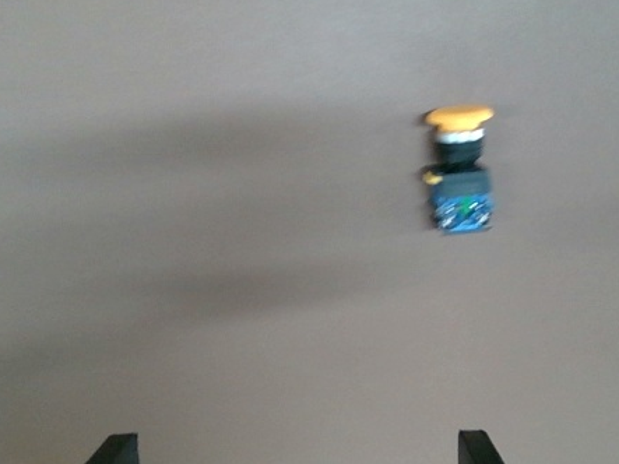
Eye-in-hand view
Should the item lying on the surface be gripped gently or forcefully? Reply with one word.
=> Gently
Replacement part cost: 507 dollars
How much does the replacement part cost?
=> 507 dollars
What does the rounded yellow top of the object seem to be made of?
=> It seems to be made of plastic.
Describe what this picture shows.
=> A small device with a yellow mushroom-shaped top, a dark body and a blue end lies on a plain grey surface, with two dark gripper tips at the bottom edge.
How much space is there between your fingertips and the button at (459, 172) (meters)?
=> 0.22 meters
